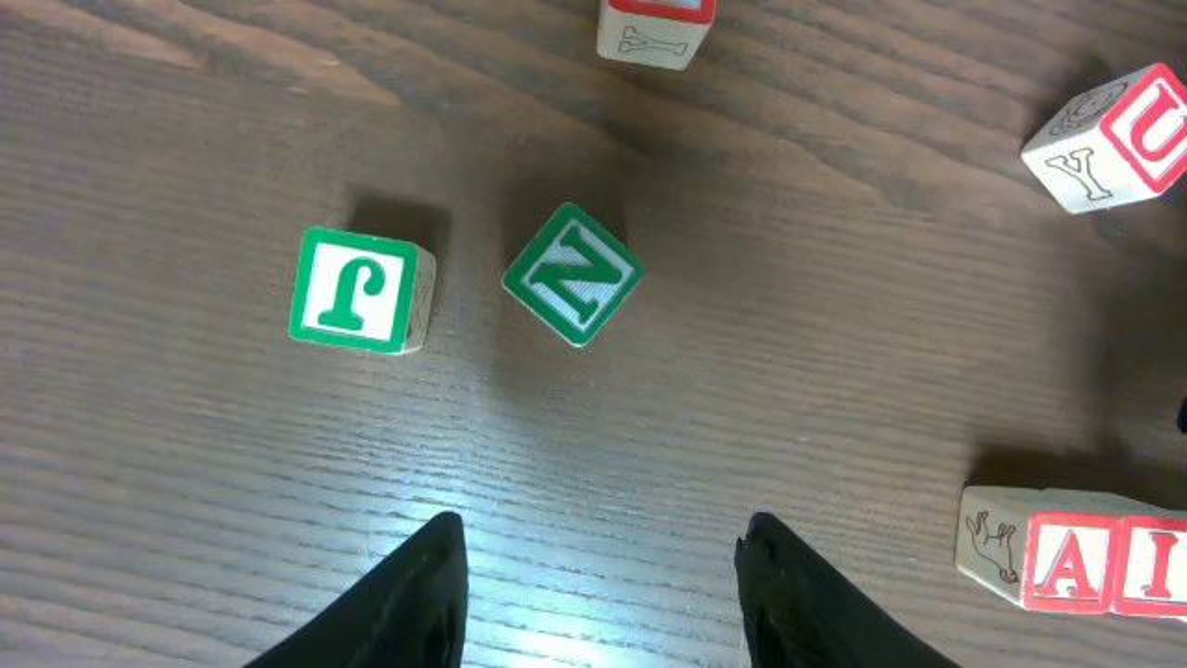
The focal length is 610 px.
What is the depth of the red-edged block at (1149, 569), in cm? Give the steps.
Actual size: about 3.0 cm
Edge pixels: (1149, 516), (1149, 615)
Size in the image = 615 - 516 = 99 px
Depth = focal length * actual size / size in the image = 610 * 3.0 / 99 = 18.5 cm
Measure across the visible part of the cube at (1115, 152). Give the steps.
Actual size: about 3.9 cm
Edge pixels: (1091, 92), (1136, 202)
Size in the image = sqrt((1136 - 1091)^2 + (202 - 92)^2) = 119 px
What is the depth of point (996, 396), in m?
0.208
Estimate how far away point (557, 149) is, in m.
0.192
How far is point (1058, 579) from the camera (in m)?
0.180
